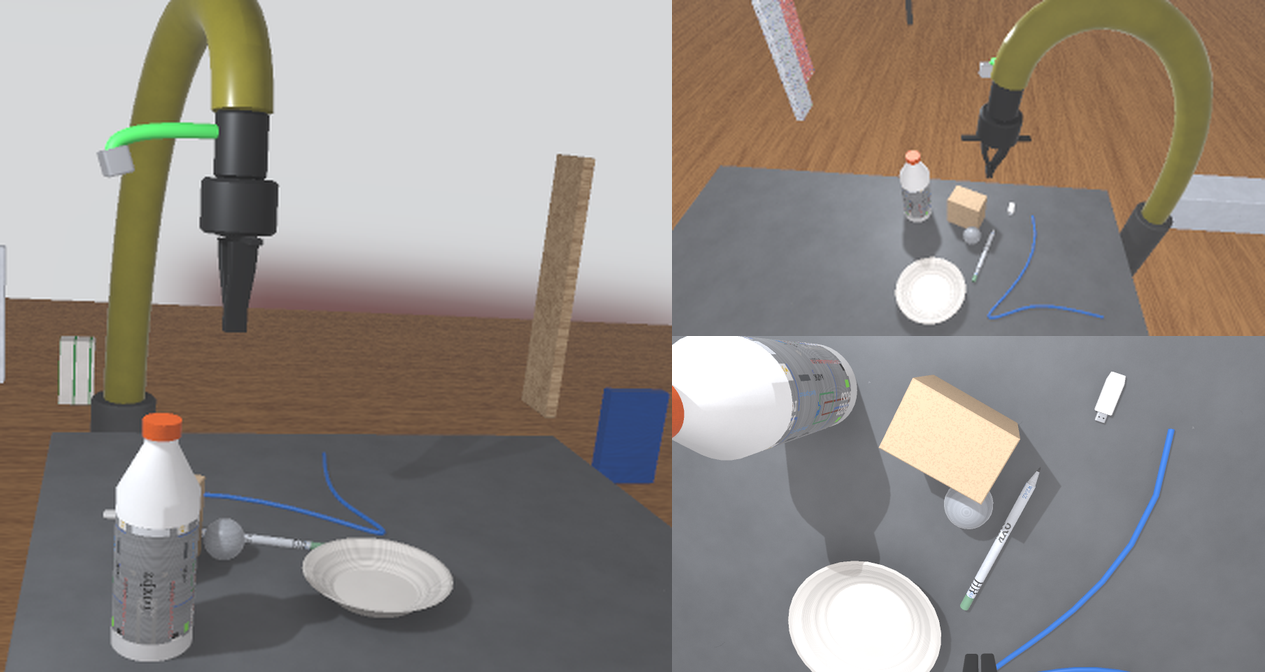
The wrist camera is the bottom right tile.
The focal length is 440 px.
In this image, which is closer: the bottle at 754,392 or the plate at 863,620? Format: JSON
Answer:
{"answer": "bottle"}
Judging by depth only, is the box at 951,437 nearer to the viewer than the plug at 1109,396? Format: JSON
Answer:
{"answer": true}
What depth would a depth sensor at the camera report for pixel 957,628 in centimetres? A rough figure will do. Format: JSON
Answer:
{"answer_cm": 42}
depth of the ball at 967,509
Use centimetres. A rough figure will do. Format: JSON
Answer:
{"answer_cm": 34}
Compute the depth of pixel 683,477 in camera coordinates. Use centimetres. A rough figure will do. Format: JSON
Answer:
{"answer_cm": 39}
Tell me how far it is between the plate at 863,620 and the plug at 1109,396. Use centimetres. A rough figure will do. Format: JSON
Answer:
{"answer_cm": 29}
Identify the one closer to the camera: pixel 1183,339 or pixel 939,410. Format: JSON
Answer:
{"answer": "pixel 939,410"}
